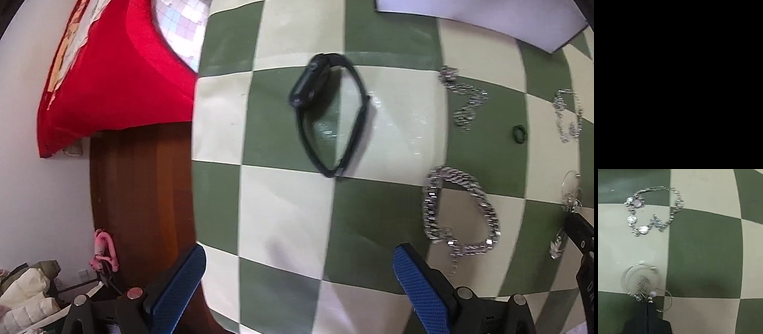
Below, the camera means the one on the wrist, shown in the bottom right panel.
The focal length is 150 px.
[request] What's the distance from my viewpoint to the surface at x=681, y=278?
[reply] About 12.8cm.
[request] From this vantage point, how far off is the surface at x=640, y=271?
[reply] About 12.2cm.
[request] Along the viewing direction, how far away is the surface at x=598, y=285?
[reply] About 11.2cm.
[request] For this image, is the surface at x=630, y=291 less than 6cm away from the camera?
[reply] Nope.
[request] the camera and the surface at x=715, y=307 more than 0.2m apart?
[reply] Nope.
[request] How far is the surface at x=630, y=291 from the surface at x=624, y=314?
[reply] About 2.1cm.
